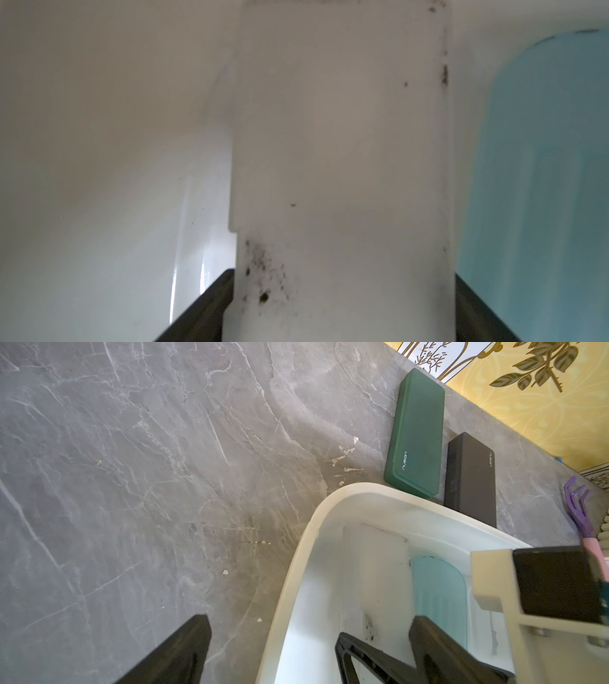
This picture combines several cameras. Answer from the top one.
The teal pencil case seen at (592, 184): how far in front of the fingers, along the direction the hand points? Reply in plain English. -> For the fingertips to be even with the teal pencil case seen at (592, 184), the arm must advance 0.7 cm.
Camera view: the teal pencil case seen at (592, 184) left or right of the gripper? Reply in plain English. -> The lateral correction needed for the teal pencil case seen at (592, 184) is to the right.
